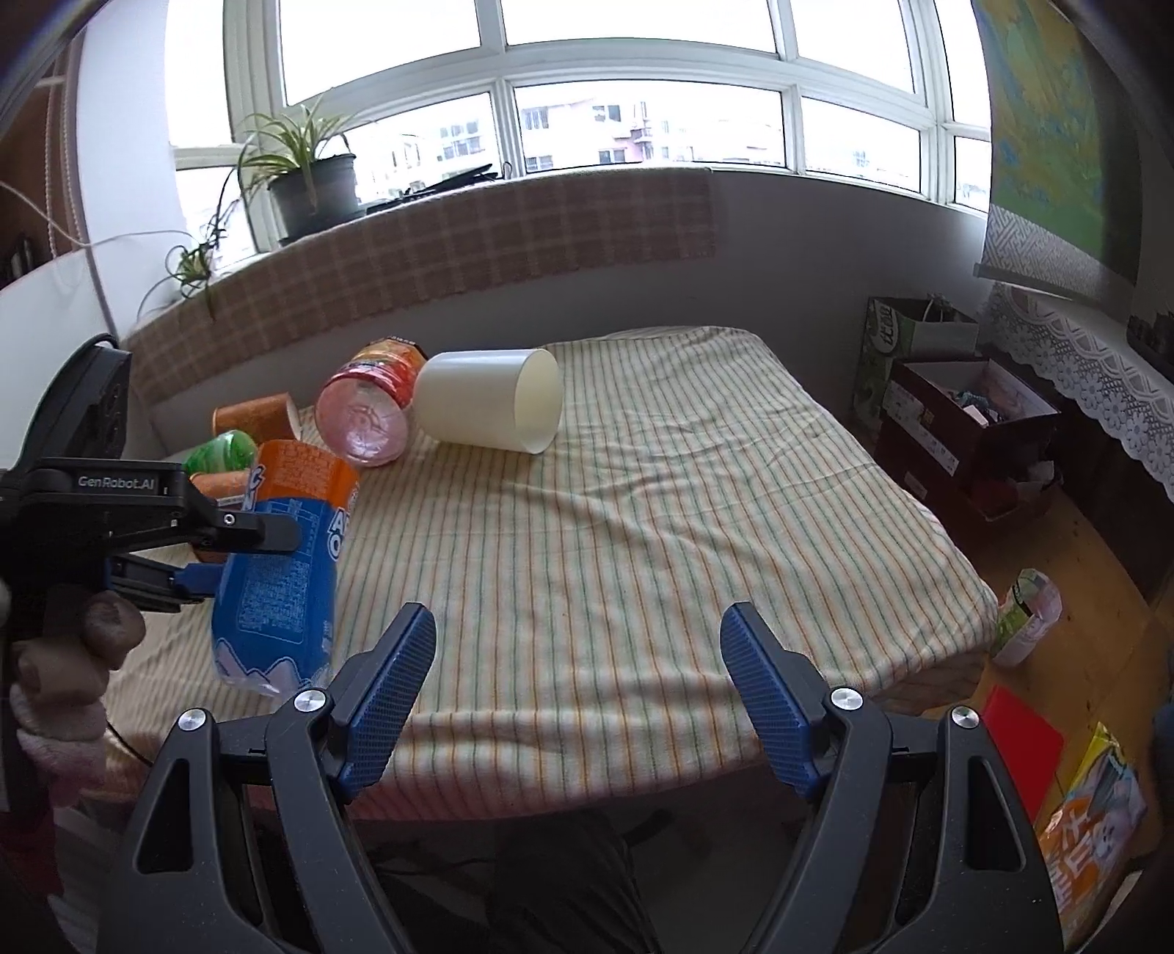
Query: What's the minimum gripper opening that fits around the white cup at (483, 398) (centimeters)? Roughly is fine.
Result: It's about 7cm across.
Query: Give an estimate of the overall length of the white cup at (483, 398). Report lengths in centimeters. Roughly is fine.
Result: Around 11cm, longest side.
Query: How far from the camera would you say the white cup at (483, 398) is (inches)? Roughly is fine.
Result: Its depth is about 11in.
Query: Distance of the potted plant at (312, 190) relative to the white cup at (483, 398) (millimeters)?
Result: Somewhere around 503mm.
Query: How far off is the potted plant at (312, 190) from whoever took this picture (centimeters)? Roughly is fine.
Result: Somewhere near 45cm.
